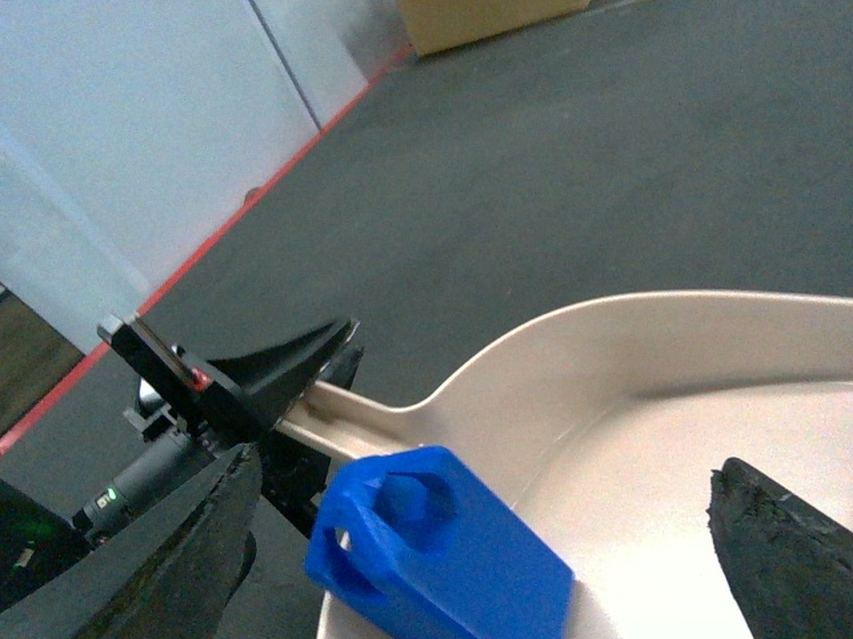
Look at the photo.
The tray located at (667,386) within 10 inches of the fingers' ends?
yep
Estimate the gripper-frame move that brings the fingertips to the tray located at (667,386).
3.5 inches right, 2.6 inches down and 4.4 inches forward
